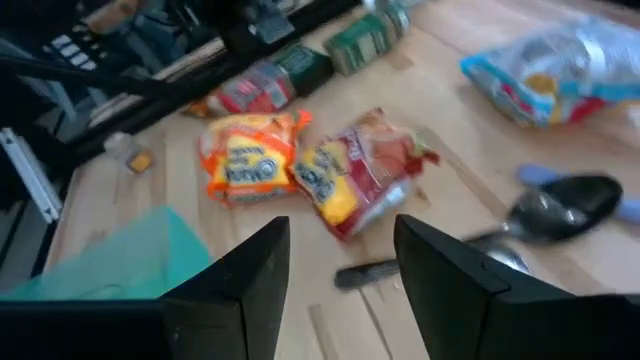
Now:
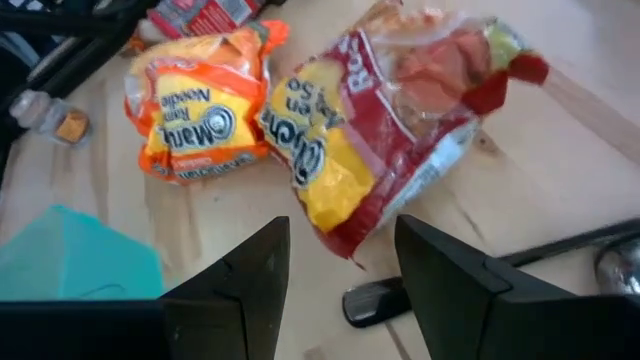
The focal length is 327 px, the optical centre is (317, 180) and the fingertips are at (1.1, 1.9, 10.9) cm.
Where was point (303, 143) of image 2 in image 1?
[323, 182]
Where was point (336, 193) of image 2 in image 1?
[338, 207]
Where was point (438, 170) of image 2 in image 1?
[391, 202]
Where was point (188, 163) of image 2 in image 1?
[240, 191]
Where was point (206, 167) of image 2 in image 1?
[253, 195]
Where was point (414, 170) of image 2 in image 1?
[378, 200]
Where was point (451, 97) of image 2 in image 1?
[399, 167]
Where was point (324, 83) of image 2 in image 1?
[336, 153]
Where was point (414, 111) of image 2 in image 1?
[381, 172]
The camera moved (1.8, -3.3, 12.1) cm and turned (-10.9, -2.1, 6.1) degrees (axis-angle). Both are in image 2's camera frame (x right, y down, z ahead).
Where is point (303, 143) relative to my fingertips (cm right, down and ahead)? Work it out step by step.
Same point in image 1: (323, 182)
Lens distortion: small
Corrected for the turn = (323, 182) rotated by (10.9, 2.1, -6.1) degrees = (332, 118)
Disparity in x = 332 - 303 = 29 px
Pixels from centre = 332 - 317 = 15 px
Depth = (focal length * move right - pixels from centre * move ahead) / disparity = (327 * 1.8 - 15 * 12.1) / 29 = (588.6 - 181.5) / 29 = 407.1 / 29 = 14.0 cm
Right of the camera = (x - centre x) * depth / focal length = (303 - 317) * 14.0 / 327 = -0.6 cm
Down from the camera = (y - centre y) * depth / focal length = (143 - 180) * 14.0 / 327 = -1.6 cm
From the fingertips = (right, down, depth) - fingertips = (-0.6, -1.6, 14.0) - (1.1, 1.9, 10.9) = (-1.7, -3.5, 3.1) cm
Between the fingers? no
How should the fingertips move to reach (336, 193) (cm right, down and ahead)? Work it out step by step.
Same point in image 1: (338, 207)
Lens distortion: small
Corrected for the turn = (338, 207) rotated by (10.9, 2.1, -6.1) degrees = (350, 142)
Disparity in y = 142 - 193 = -51 px
Pixels from centre = 142 - 180 = -38 px
Depth = (focal length * move down - pixels from centre * move ahead) / disparity = (327 * (-3.3) - (-38) * 12.1) / (-51) = (-1079.1 - (-459.8)) / (-51) = -619.3 / (-51) = 12.1 cm
Right of the camera = (x - centre x) * depth / focal length = (336 - 317) * 12.1 / 327 = 0.7 cm
Down from the camera = (y - centre y) * depth / focal length = (193 - 180) * 12.1 / 327 = 0.5 cm
From the fingertips = (right, down, depth) - fingertips = (0.7, 0.5, 12.1) - (1.1, 1.9, 10.9) = (-0.4, -1.4, 1.2) cm
Between the fingers? no
